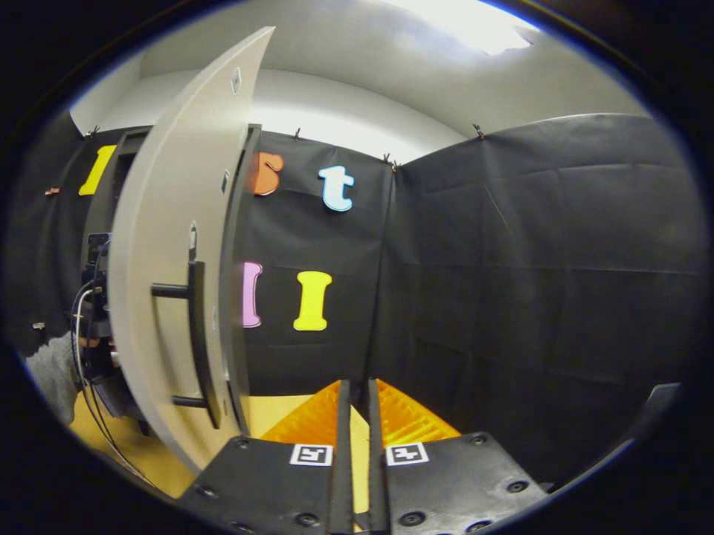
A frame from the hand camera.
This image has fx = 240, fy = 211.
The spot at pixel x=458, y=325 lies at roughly 31.2 inches from the camera.
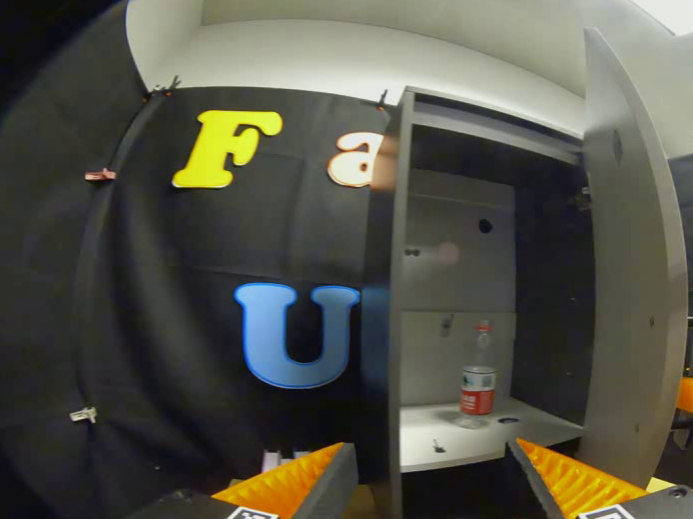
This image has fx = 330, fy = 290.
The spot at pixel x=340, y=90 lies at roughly 40.8 inches from the camera.
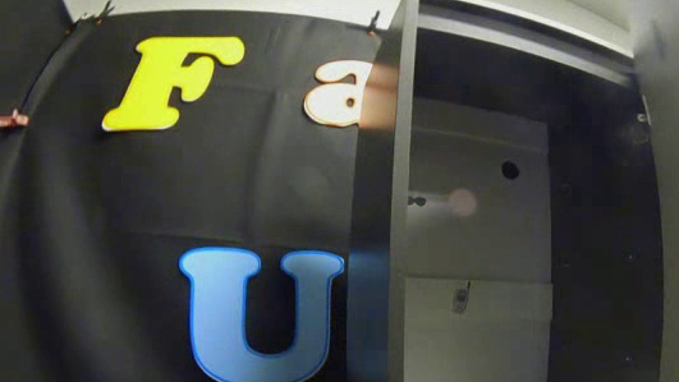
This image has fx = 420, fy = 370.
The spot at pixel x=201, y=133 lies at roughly 33.9 inches from the camera.
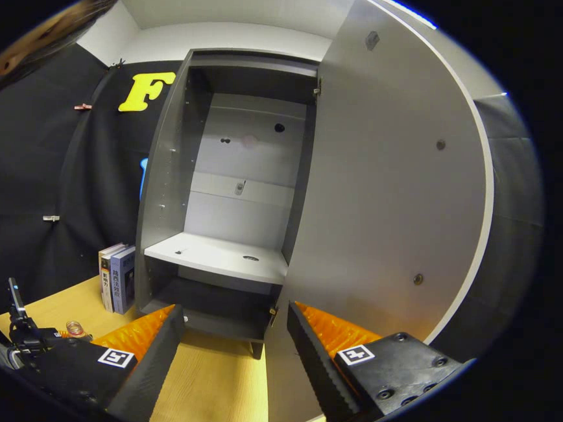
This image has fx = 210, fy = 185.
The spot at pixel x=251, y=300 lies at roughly 25.2 inches from the camera.
